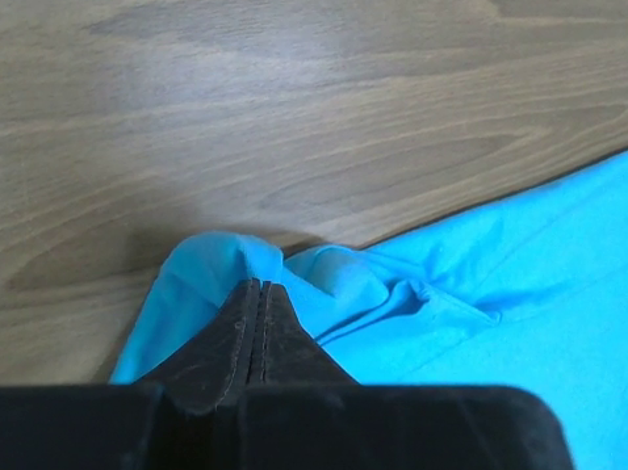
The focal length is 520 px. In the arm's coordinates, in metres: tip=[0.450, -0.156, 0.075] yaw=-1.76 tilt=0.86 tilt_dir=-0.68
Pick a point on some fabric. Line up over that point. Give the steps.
Fabric: pixel (557, 292)
Where the gripper would land: (196, 256)
Gap right in the picture ≈ 0.231 m
Gap up in the picture ≈ -0.046 m
Picture right, in the arm's axes = (cos(yaw), sin(yaw)) = (cos(-1.76), sin(-1.76)) = (-0.188, -0.982)
Picture up, in the arm's axes = (-sin(yaw), cos(yaw)) = (0.982, -0.188)
Move = gap right × picture right + gap up × picture up = 0.231 × (-0.188, -0.982) + (-0.046) × (0.982, -0.188) = (-0.089, -0.218) m
Target = tip + move = (0.450, -0.156) + (-0.089, -0.218) = (0.361, -0.374) m
Length of the move = √((-0.089)² + (-0.218)²) = 0.235 m
Lined up already (within 0.02 m)? 0.235 ≥ 0.02, so no
